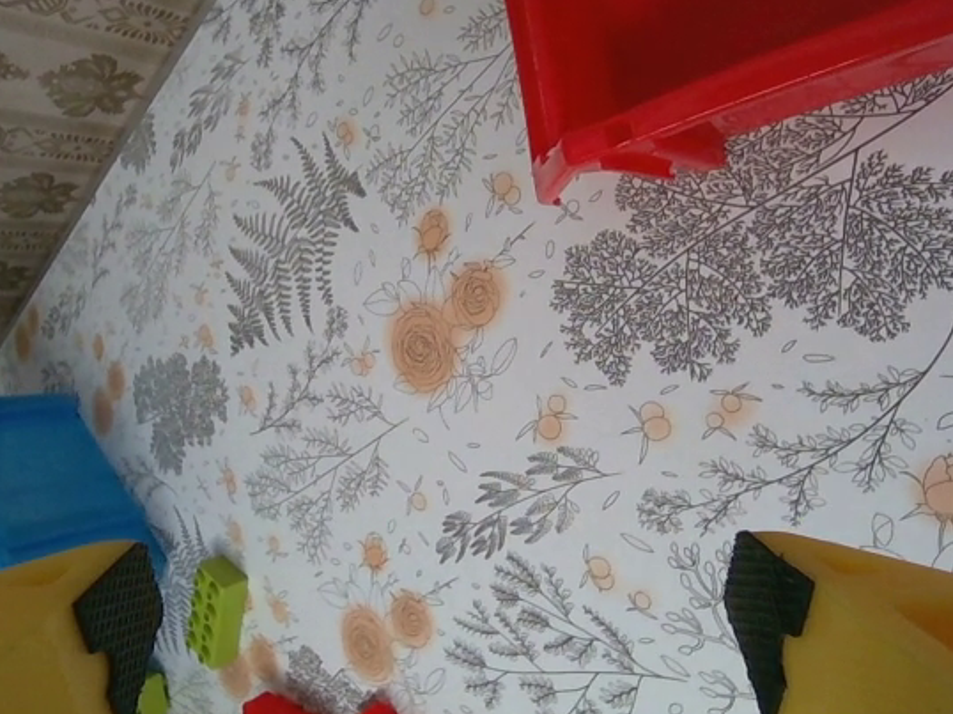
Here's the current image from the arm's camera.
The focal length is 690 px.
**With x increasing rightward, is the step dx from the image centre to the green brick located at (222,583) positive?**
no

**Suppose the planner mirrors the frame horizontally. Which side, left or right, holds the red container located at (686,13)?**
left

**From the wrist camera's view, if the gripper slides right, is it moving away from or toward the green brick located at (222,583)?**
away from

